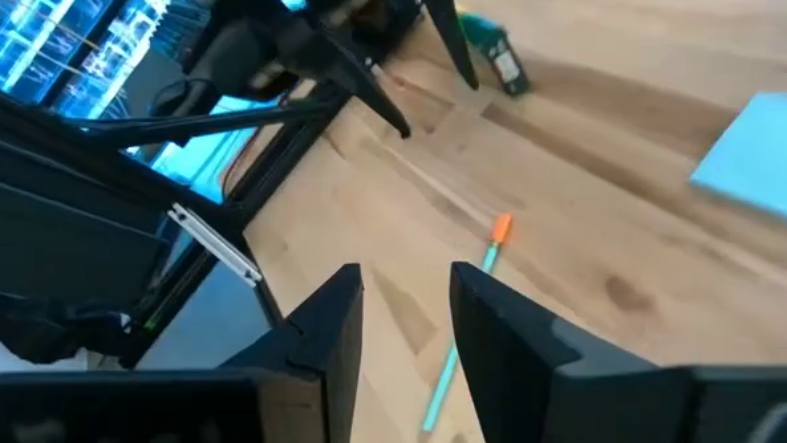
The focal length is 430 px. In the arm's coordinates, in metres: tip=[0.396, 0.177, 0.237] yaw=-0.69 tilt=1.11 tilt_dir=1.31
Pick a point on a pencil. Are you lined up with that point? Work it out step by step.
Pencil: at (442, 386)
Where the gripper would land if it went straight down: (643, 407)
Error right in the picture ≈ -0.136 m
Error up in the picture ≈ 0.029 m
Picture right, in the arm's axes = (cos(yaw), sin(yaw)) = (cos(-0.69), sin(-0.69)) = (0.771, -0.637)
Picture up, in the arm's axes = (-sin(yaw), cos(yaw)) = (0.637, 0.771)
Move = error right × picture right + error up × picture up = -0.136 × (0.771, -0.637) + 0.029 × (0.637, 0.771) = (-0.086, 0.109) m
Target = tip + move = (0.396, 0.177) + (-0.086, 0.109) = (0.310, 0.286) m
Length of the move = √((-0.086)² + 0.109²) = 0.139 m
Lined up (within 0.02 m)? 0.139 ≥ 0.02, so no
